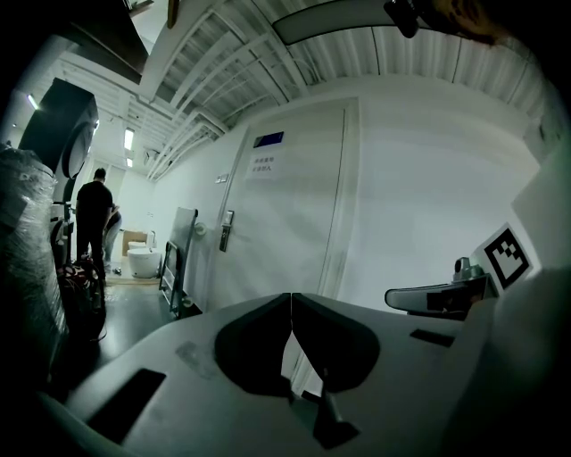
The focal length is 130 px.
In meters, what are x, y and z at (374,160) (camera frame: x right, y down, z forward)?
(0.467, -0.358, 0.611)

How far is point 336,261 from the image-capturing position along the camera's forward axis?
627mm

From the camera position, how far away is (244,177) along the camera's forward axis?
1040mm

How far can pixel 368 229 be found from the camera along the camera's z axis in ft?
1.90

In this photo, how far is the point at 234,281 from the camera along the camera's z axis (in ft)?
2.96

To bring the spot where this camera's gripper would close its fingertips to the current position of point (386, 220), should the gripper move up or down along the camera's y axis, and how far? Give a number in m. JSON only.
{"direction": "up", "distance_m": 0.084}

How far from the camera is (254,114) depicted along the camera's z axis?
50.16 inches

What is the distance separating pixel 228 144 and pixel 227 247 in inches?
48.65

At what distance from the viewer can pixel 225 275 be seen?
0.95 meters

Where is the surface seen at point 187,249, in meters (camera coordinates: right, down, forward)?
(-0.906, 0.208, 1.060)

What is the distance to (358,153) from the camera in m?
0.66

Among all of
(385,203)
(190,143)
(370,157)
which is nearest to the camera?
(385,203)

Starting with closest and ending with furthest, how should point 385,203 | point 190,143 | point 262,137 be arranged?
point 385,203
point 262,137
point 190,143

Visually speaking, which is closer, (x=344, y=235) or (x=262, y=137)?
(x=344, y=235)

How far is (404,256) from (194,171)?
2535mm

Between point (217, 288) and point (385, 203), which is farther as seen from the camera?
point (217, 288)

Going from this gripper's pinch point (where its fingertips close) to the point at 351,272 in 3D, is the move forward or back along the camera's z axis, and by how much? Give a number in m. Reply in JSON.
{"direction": "forward", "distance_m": 0.471}

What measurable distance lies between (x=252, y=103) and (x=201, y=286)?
222.2 cm

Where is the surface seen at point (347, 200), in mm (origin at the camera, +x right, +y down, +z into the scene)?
(309, -135, 655)

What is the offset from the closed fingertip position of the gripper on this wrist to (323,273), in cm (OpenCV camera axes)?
(17.4, 18.4, 53.9)

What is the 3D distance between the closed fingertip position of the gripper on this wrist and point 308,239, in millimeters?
618

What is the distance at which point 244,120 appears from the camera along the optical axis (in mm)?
1365

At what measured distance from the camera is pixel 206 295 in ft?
3.42

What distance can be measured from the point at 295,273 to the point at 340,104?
122.1 centimetres

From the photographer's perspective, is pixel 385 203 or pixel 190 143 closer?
pixel 385 203

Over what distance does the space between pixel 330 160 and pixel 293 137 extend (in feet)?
1.20

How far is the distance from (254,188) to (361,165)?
0.72 metres
